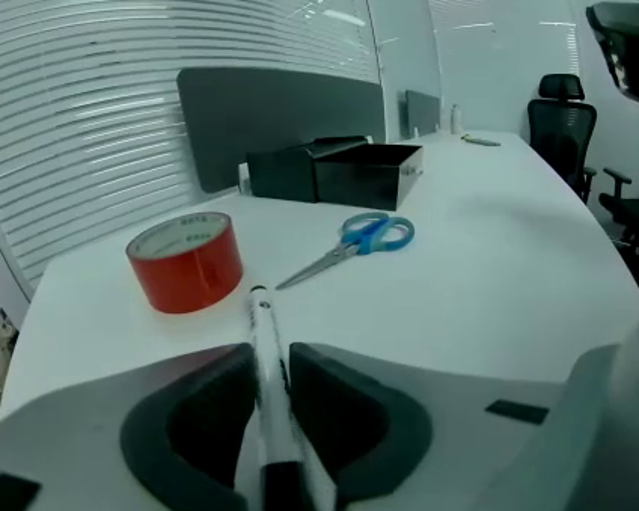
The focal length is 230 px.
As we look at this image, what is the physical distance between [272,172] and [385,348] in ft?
1.013

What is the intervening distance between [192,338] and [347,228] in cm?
18.0

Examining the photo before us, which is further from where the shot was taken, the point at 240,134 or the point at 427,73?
the point at 427,73

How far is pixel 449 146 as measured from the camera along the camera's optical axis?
78.4cm

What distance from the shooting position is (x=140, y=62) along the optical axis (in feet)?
0.731

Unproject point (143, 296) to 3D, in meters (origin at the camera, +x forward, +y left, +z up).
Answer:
(0.163, 0.152, -0.041)

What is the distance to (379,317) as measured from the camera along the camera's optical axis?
0.472 ft

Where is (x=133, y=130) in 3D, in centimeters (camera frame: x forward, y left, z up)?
(26.0, 30.1, 20.5)

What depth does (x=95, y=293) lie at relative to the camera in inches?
6.31

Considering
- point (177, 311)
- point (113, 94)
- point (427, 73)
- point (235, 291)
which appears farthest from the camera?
point (427, 73)

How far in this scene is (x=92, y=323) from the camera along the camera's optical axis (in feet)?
0.415

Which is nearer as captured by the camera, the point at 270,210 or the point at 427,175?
the point at 270,210

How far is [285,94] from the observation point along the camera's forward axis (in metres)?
0.437

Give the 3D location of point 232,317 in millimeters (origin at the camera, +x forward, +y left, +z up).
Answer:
(149, 59, -44)

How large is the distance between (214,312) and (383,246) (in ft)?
0.497

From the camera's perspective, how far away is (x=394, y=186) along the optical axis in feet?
0.883

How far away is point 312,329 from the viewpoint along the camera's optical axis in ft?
0.454

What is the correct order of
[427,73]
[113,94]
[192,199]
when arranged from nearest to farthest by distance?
[113,94] → [192,199] → [427,73]

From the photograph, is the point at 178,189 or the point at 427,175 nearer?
the point at 178,189

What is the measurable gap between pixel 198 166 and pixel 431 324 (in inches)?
15.78

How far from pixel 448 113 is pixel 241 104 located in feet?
6.357

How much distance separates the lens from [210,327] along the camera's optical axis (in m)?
0.139

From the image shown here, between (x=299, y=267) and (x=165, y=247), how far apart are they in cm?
12.6
